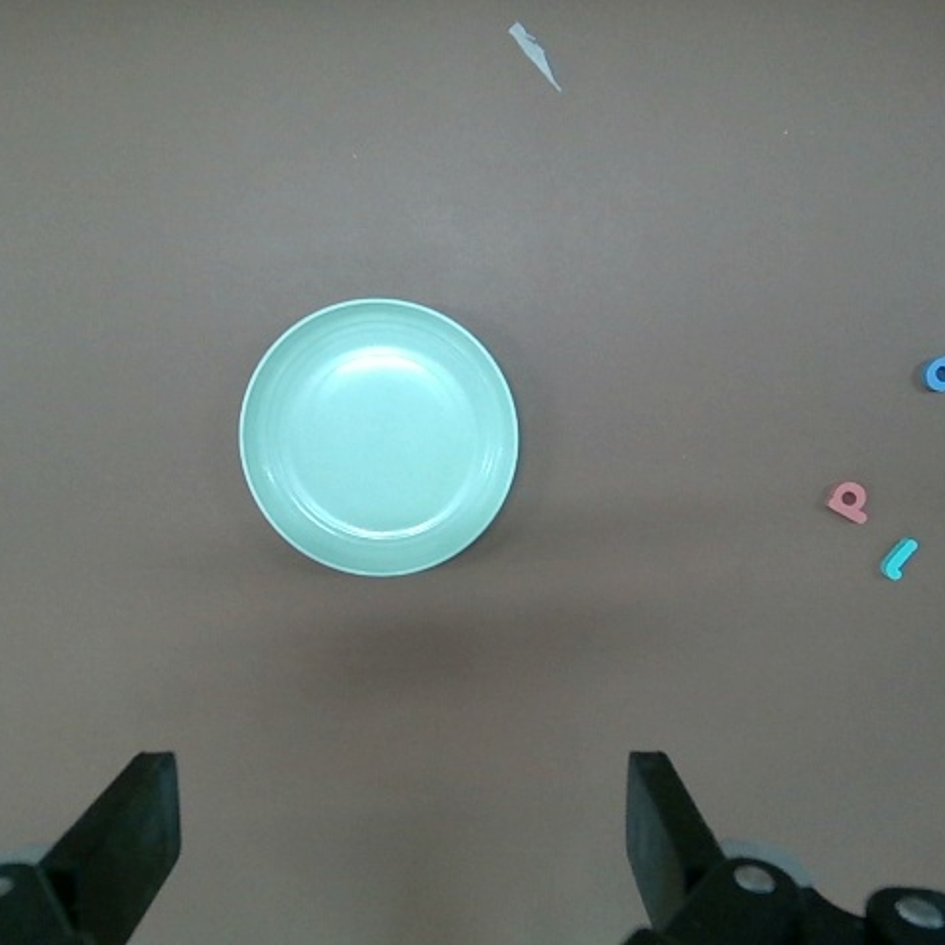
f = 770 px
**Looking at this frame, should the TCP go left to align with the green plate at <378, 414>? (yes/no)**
yes

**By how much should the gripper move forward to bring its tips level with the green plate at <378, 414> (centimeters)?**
40.1

